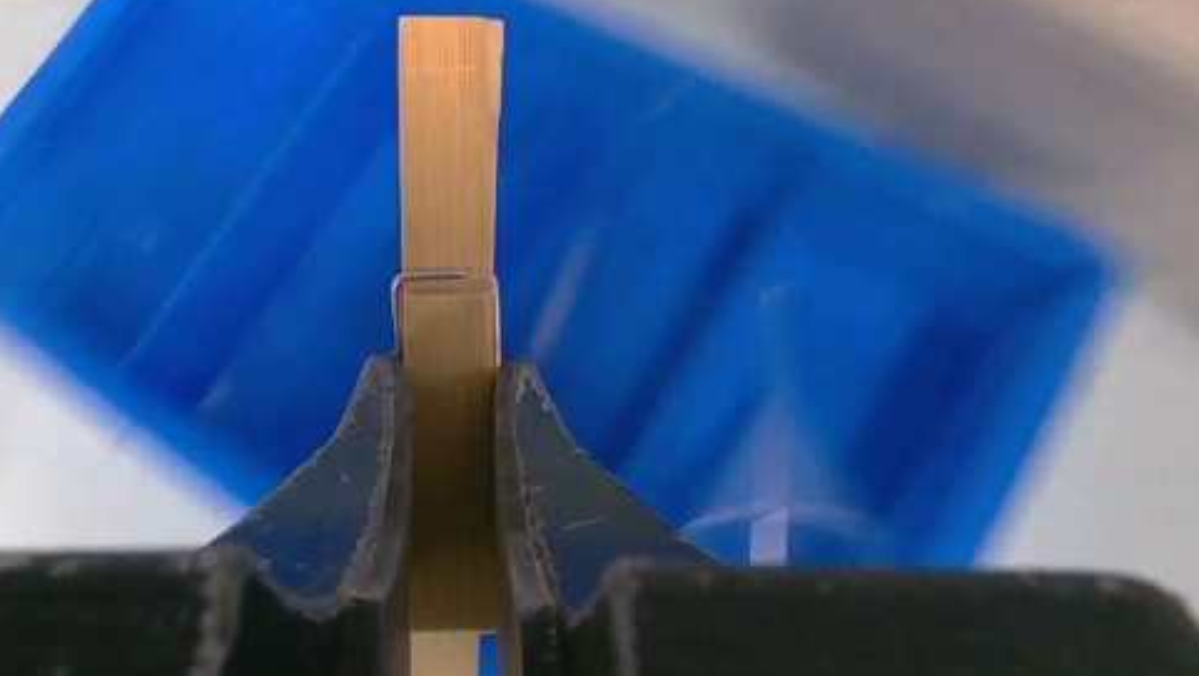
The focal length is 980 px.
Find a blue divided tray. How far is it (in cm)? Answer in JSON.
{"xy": [801, 335], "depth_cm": 35.7}
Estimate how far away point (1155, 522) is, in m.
0.319
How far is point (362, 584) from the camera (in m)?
0.069
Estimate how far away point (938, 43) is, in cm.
28.8
